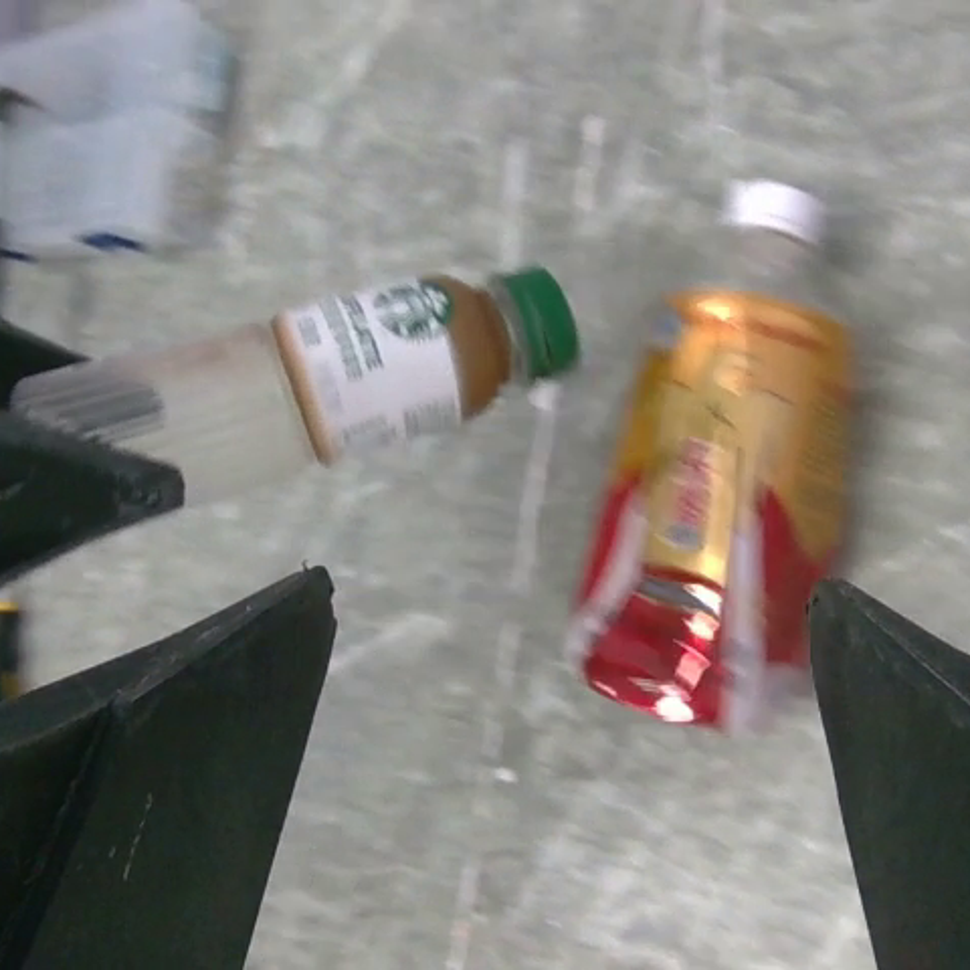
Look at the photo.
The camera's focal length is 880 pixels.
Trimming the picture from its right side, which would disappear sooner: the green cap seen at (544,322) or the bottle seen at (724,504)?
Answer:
the bottle
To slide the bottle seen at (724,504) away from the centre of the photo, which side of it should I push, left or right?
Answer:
left
